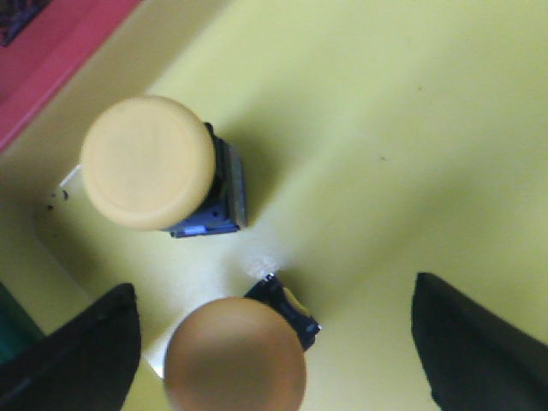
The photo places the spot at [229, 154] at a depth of 16.4 cm.
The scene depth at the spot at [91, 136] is 11.8 cm.
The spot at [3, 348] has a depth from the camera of 12.7 cm.
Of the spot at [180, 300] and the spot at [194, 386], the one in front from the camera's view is the spot at [194, 386].
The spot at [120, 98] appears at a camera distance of 19.7 cm.
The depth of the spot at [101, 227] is 19.2 cm.
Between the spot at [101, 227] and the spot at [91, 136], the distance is 8.5 cm.
